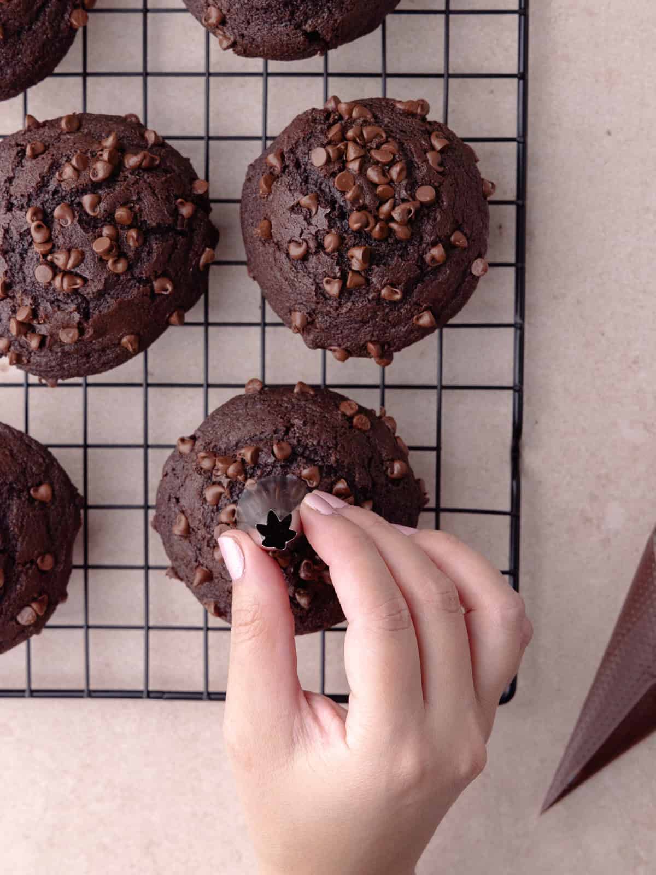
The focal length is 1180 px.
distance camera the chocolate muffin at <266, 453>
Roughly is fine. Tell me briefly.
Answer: The chocolate muffin at <266, 453> lies at roughly 34 centimetres from the camera.
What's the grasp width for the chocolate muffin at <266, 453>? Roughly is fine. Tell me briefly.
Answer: In reality, the chocolate muffin at <266, 453> is 7 centimetres wide.
